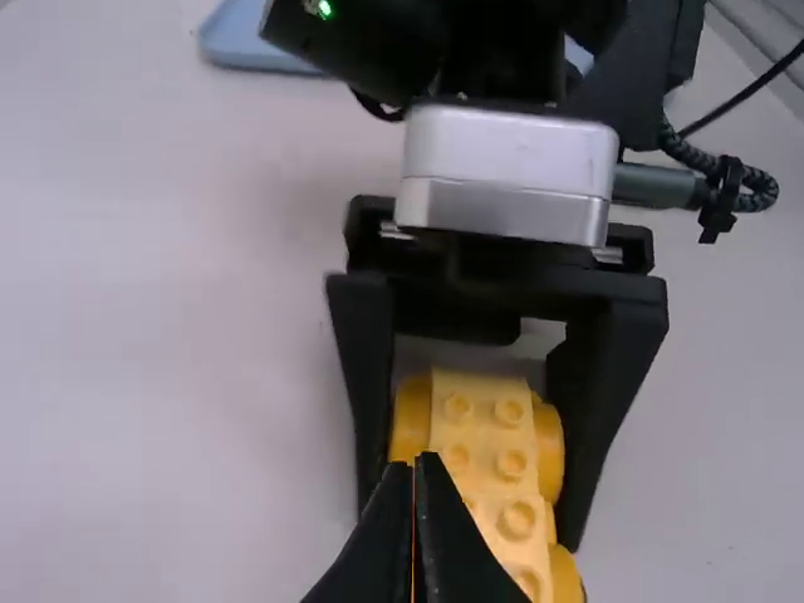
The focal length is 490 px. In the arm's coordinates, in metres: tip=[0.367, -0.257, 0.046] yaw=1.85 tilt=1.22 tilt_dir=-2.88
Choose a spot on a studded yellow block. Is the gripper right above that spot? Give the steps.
Studded yellow block: pixel (498, 439)
Spot straight below the gripper: (408, 592)
Offset right in the image ≈ 0.026 m
Offset up in the image ≈ 0.032 m
Image right, in the arm's axes = (cos(yaw), sin(yaw)) = (cos(1.85), sin(1.85)) = (-0.276, 0.961)
Image up, in the arm's axes = (-sin(yaw), cos(yaw)) = (-0.961, -0.276)
Move = offset right · image right + offset up · image up = 0.026 · (-0.276, 0.961) + 0.032 · (-0.961, -0.276) = (-0.038, 0.016) m
Target = tip + move = (0.367, -0.257) + (-0.038, 0.016) = (0.329, -0.241) m
Length of the move = √((-0.038)² + 0.016²) = 0.041 m
Lined up (within 0.02 m)? 0.041 ≥ 0.02, so no
